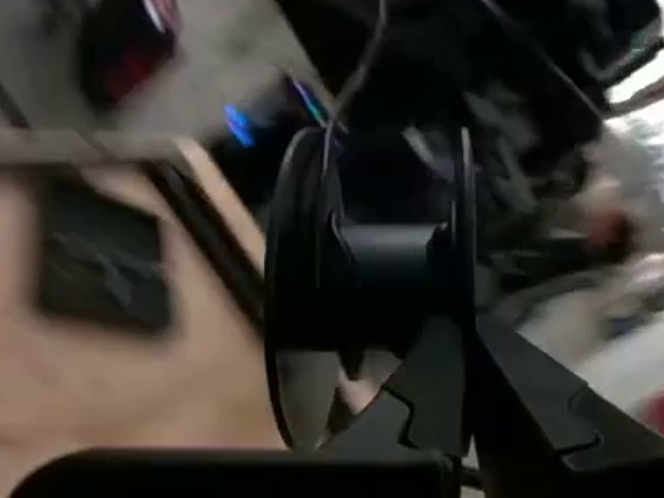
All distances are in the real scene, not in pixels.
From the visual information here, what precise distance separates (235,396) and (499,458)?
0.680 m

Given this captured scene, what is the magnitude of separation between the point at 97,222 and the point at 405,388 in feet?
2.248

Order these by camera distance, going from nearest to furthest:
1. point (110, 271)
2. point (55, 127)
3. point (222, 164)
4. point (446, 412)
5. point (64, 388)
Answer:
point (446, 412) → point (64, 388) → point (110, 271) → point (55, 127) → point (222, 164)

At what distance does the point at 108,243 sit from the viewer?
69.0 centimetres

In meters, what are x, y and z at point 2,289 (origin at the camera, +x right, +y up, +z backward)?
(-0.302, -0.037, -0.571)

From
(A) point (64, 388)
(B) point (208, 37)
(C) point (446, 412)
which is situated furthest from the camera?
(B) point (208, 37)

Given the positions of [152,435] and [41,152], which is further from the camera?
[41,152]

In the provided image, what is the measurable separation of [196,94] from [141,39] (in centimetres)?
83.3

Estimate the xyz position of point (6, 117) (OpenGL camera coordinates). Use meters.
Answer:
(-0.970, 0.399, -1.847)

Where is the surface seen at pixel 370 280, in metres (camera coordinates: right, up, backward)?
(0.009, -0.007, -0.132)

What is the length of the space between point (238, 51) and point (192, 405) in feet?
11.361

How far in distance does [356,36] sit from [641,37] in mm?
146

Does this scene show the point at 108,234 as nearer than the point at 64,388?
No

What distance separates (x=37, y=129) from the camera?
191.9cm

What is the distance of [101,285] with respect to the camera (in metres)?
0.649

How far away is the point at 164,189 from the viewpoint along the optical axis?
853 millimetres

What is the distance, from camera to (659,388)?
470.6 centimetres

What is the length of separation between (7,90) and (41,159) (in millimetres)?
1448

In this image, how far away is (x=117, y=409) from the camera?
58.7cm

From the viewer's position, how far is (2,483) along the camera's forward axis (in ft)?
1.546

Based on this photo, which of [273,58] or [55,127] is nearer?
[55,127]

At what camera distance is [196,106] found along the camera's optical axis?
2.876m

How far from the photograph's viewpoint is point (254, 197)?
258.8 centimetres
